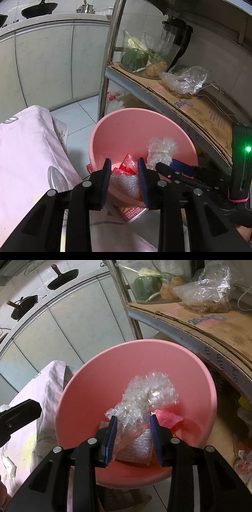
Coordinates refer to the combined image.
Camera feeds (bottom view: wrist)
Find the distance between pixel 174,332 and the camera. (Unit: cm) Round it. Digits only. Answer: 20
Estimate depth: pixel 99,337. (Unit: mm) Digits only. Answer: 882
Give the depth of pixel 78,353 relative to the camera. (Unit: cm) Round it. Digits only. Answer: 90
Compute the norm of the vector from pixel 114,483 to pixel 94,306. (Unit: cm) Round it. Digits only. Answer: 92
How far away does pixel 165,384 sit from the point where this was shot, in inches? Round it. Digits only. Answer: 5
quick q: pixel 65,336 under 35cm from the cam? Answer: No.
